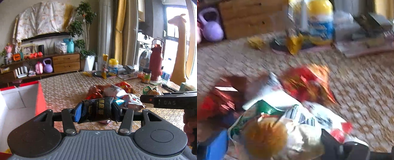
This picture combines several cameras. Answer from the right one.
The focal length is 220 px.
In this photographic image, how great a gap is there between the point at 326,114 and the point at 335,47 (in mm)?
269

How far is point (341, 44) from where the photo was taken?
1.695 ft

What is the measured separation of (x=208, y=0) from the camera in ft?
5.267

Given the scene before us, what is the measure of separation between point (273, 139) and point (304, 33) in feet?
1.438

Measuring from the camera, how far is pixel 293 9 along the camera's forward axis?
0.483 m

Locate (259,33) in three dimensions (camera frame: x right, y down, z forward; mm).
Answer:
(-265, -351, 1642)

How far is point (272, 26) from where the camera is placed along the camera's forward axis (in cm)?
163.3

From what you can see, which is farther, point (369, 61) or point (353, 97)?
point (369, 61)

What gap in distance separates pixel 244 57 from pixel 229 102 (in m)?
0.233

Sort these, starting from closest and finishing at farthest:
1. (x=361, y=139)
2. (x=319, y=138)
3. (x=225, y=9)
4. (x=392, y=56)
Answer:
(x=319, y=138), (x=361, y=139), (x=392, y=56), (x=225, y=9)

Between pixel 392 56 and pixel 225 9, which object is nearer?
pixel 392 56

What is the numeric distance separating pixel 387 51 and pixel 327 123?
0.967 feet

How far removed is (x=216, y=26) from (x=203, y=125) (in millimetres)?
1411

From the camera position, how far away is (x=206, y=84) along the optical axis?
1.460ft

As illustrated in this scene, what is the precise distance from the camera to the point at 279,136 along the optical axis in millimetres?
123

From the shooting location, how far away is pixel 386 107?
321 mm

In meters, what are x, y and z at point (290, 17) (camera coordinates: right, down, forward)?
(-0.009, -0.139, 0.484)

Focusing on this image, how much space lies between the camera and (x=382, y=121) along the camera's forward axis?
0.975 ft

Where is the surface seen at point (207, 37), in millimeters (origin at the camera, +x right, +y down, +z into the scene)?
(-680, -331, 1615)

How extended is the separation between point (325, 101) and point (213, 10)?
1510 mm

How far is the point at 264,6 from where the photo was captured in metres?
1.547

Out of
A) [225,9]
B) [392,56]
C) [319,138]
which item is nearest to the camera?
[319,138]
